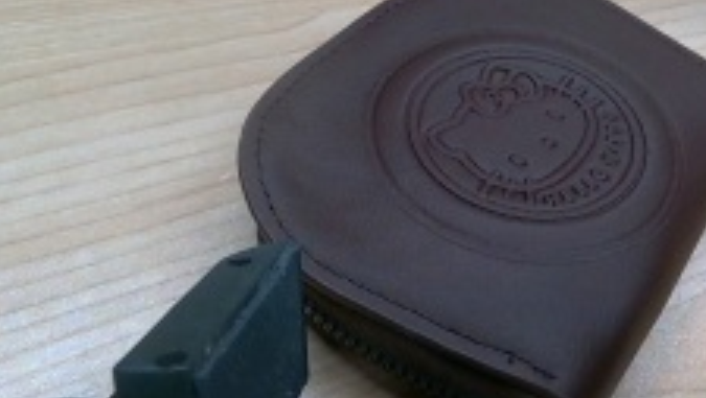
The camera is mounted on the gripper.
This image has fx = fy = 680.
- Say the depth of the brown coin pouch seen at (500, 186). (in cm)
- around 12.8 cm
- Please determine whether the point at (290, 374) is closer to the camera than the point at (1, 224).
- yes
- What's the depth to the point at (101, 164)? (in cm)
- around 16.0 cm
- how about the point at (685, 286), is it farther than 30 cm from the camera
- no
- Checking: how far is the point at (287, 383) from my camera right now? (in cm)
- around 9.0 cm
